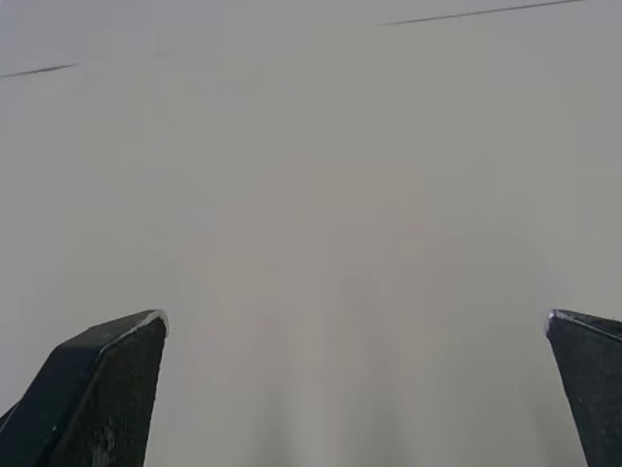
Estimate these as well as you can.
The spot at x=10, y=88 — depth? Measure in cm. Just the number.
31.5

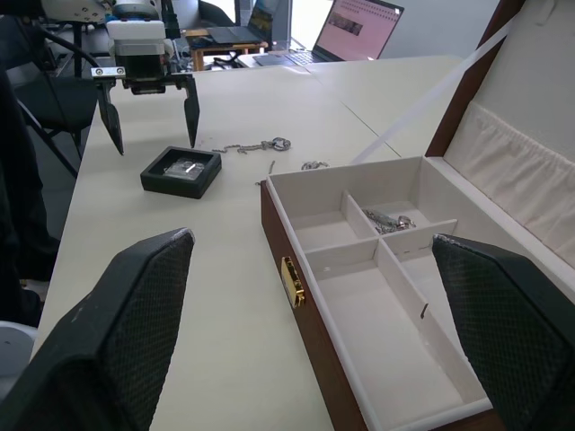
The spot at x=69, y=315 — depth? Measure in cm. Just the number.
6.0

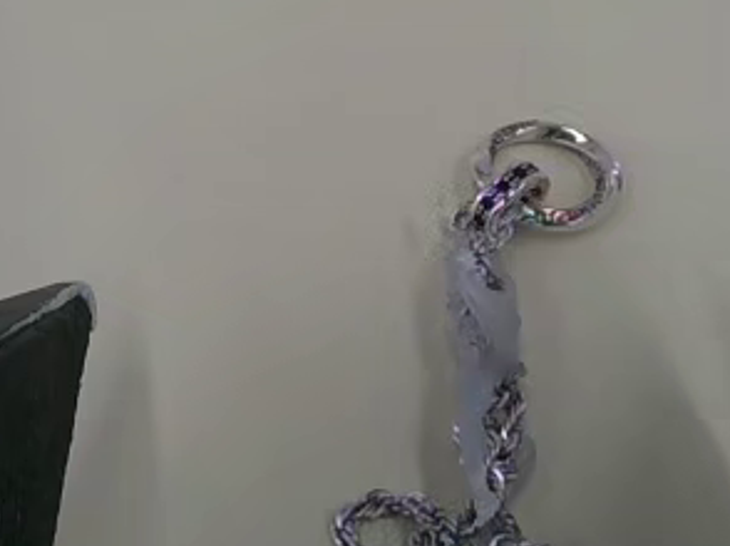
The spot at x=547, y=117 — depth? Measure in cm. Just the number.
14.2

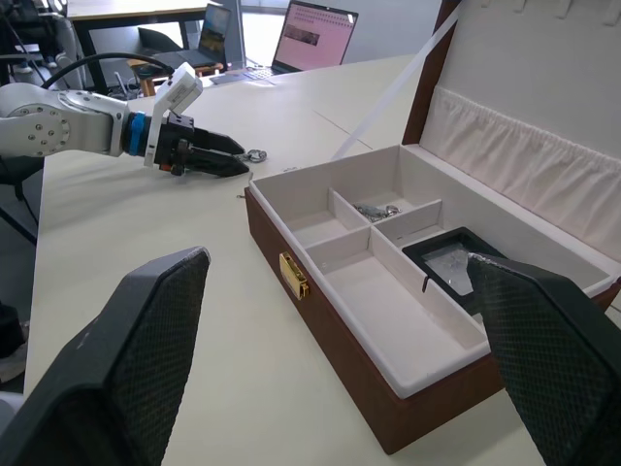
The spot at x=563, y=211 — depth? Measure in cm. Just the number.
27.7

